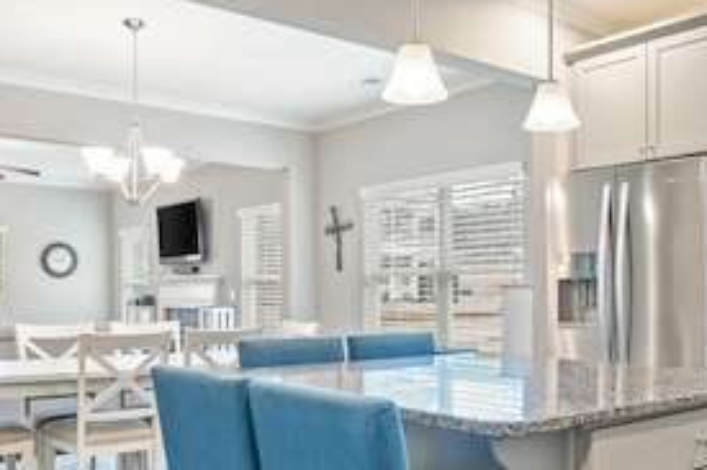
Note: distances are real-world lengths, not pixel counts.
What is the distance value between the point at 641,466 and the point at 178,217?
7873mm

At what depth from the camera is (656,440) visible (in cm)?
169

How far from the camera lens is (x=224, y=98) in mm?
6395

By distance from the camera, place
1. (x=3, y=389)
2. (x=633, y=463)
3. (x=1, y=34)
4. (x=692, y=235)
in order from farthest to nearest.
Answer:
1. (x=1, y=34)
2. (x=3, y=389)
3. (x=692, y=235)
4. (x=633, y=463)

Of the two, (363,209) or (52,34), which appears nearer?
(52,34)

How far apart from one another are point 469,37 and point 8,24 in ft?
8.49

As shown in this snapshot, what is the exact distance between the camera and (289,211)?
719 cm

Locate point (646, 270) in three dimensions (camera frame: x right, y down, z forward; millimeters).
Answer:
(1343, 170, 3518)

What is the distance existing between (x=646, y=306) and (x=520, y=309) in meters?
0.99

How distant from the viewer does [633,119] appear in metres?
3.84

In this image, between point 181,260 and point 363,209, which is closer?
point 363,209

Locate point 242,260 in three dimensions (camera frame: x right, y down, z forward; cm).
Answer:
(-110, 29, 816)

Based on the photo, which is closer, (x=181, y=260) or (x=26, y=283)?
(x=181, y=260)

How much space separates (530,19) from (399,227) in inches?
98.3

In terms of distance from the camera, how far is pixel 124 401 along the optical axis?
175 inches

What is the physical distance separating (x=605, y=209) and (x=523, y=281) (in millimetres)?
1510

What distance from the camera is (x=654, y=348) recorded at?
3.45m

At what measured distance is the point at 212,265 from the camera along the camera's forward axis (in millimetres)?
8692

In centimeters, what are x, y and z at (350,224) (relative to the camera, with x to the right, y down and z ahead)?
(0, -6, 674)

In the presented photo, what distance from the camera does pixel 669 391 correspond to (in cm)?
181

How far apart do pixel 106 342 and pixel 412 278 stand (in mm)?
2718

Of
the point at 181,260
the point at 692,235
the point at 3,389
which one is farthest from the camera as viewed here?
the point at 181,260

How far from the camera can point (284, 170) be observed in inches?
284
